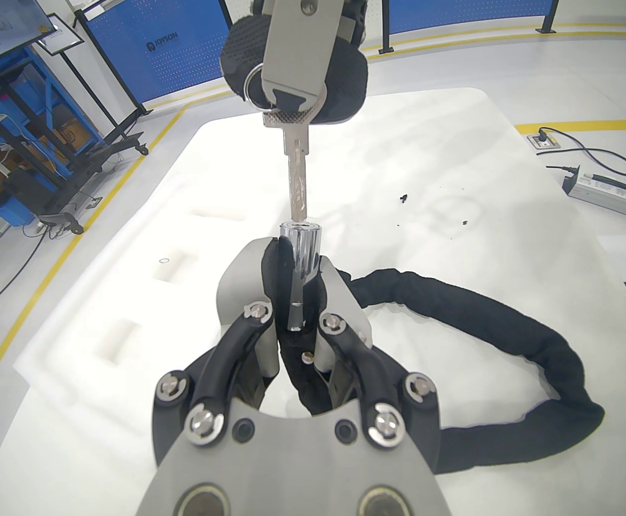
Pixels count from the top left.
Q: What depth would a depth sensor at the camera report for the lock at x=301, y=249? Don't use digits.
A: four inches
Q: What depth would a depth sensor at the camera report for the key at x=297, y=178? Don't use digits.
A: four inches
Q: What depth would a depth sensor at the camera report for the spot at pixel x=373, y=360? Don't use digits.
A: three inches
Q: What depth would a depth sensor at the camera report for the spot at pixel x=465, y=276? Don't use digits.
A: nine inches
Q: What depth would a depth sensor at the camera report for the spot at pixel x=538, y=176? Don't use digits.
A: twelve inches
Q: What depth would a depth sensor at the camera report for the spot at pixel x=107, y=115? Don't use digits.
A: ninety inches
